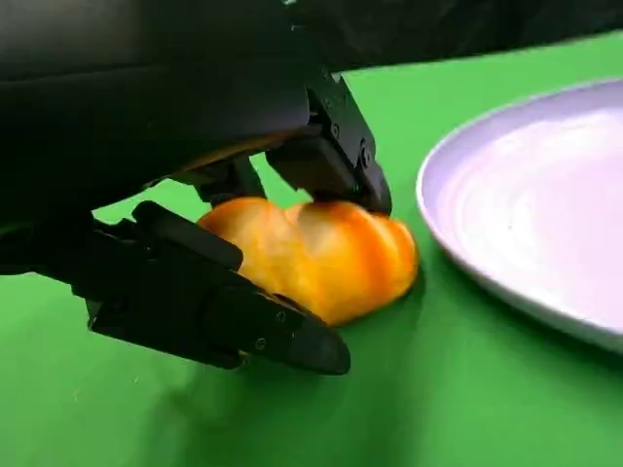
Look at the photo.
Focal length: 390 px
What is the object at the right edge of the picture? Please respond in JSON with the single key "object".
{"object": "plate"}
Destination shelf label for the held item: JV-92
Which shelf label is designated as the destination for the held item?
The designated destination shelf label is JV-92.
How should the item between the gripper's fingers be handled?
Gently, without squeezing hard
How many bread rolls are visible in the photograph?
One
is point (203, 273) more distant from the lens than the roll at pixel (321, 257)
nope
